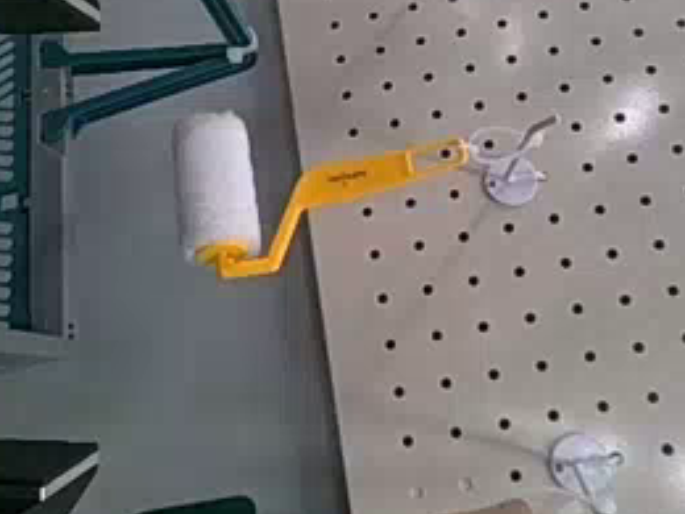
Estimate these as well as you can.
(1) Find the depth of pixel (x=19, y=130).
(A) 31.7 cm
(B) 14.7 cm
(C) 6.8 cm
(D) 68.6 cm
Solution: A
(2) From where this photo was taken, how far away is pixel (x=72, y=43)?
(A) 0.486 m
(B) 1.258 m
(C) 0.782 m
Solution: A
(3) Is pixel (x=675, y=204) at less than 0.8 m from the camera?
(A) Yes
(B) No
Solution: A
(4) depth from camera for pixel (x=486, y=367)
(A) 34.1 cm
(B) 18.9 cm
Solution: A
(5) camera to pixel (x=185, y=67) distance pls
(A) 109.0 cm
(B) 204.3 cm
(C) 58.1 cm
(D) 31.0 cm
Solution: D
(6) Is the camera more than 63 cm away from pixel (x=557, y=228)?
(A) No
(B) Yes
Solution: A
